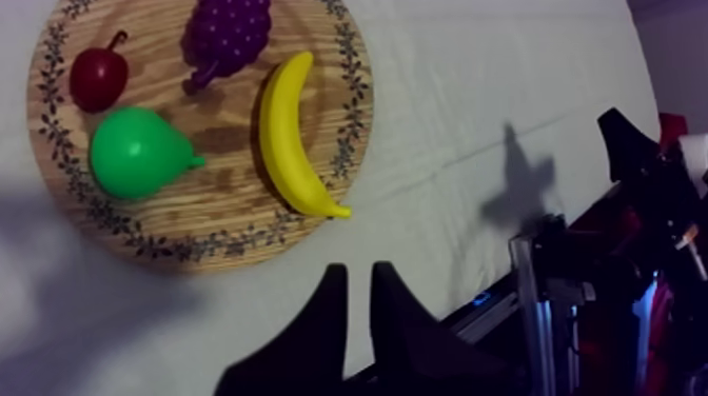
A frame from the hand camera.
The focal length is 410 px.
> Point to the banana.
column 289, row 137
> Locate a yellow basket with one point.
can't see any yellow basket
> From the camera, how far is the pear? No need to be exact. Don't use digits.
twenty-seven centimetres
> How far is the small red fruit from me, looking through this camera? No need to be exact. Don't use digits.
twenty-six centimetres
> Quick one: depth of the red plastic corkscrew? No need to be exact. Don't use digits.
red plastic corkscrew not found
